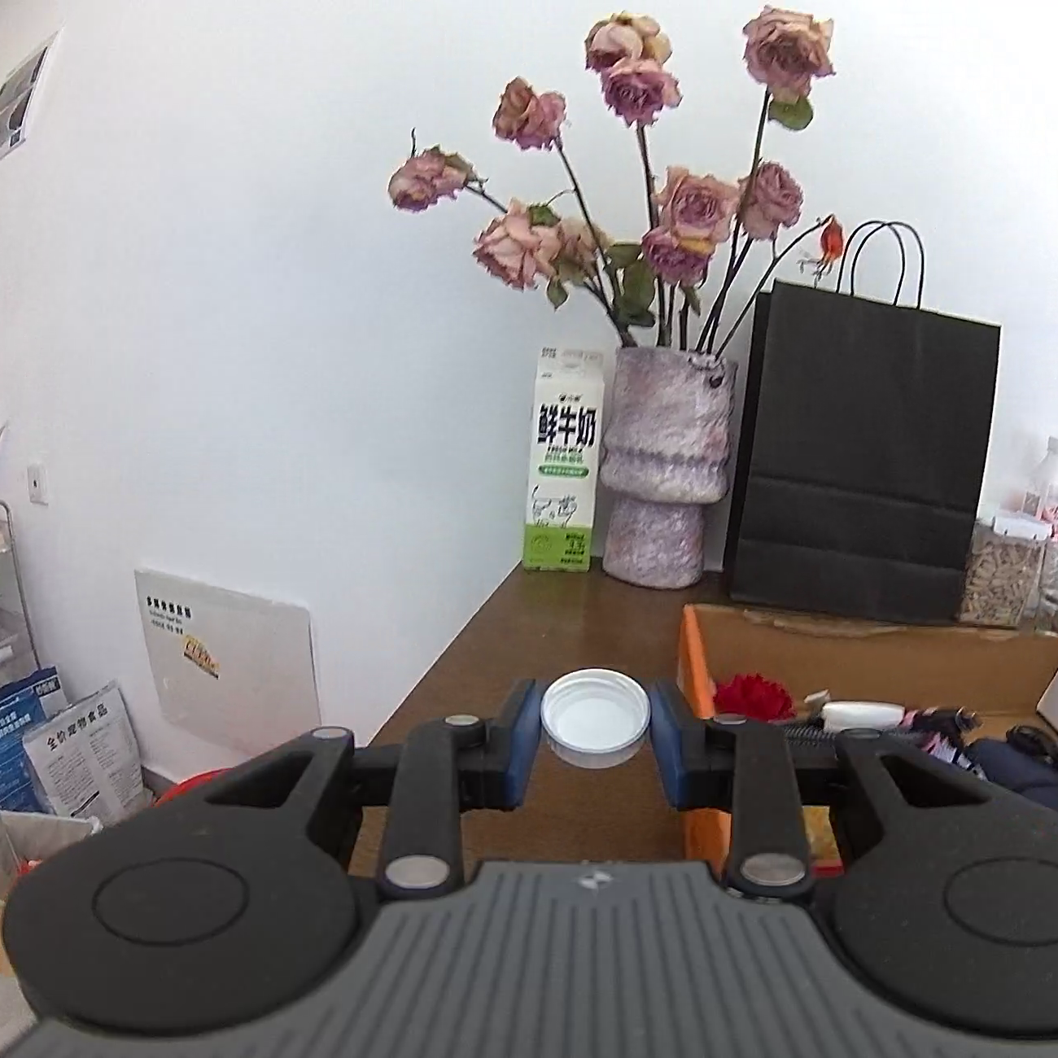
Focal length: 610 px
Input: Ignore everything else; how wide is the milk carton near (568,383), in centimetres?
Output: Width-wise, the milk carton near (568,383) comes in at 7.1 centimetres.
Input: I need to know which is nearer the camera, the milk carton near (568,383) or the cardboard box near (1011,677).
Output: Between the cardboard box near (1011,677) and the milk carton near (568,383), the nearer to the camera turns out to be the cardboard box.
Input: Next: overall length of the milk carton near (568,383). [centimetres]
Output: From one end to the other, the milk carton near (568,383) is roughly 23.3 centimetres.
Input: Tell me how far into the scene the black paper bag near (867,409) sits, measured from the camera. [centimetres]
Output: The black paper bag near (867,409) lies at roughly 55.6 centimetres from the camera.
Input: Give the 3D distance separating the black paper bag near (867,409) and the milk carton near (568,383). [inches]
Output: A straight line from the black paper bag near (867,409) to the milk carton near (568,383) would be 12.0 inches long.
